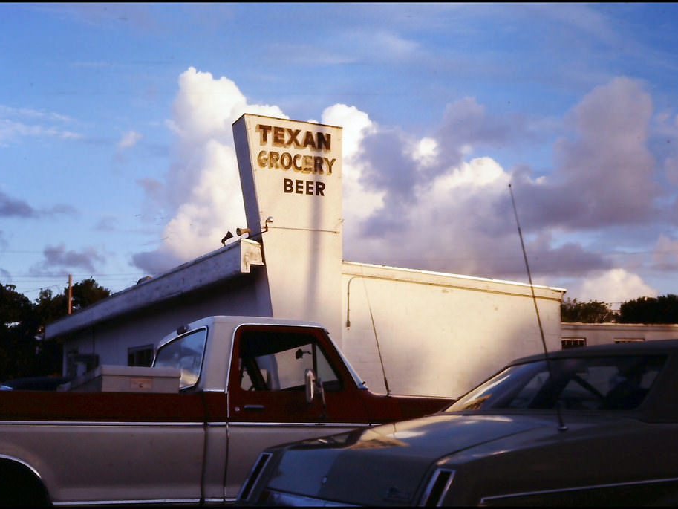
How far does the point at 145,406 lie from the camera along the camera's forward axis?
5.50 m

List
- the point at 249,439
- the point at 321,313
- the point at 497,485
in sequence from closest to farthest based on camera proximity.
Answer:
the point at 497,485, the point at 249,439, the point at 321,313

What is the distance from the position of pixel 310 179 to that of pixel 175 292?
3.58 m

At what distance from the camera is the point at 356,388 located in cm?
642

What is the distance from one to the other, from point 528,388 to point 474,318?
1092cm

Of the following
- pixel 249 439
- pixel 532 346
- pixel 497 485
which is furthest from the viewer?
pixel 532 346

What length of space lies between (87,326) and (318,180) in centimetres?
1075

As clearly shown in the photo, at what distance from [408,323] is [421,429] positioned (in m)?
10.1

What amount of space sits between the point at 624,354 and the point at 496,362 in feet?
37.5

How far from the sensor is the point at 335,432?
6118 millimetres

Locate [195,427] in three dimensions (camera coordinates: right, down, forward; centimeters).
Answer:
(-101, 122, 562)

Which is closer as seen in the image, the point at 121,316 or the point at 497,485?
the point at 497,485

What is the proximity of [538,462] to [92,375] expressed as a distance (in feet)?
11.5

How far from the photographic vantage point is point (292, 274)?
12.5 m

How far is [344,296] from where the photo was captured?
13055mm

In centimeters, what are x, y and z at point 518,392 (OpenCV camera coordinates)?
(97, 75, 431)

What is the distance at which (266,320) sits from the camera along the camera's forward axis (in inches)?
249

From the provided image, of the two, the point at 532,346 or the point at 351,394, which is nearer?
the point at 351,394

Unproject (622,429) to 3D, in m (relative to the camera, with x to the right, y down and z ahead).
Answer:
(1.28, 0.79, 3.59)

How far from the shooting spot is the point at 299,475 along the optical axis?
12.6 feet

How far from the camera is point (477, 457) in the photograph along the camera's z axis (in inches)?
129

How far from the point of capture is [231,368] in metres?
5.98

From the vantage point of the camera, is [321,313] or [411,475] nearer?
[411,475]
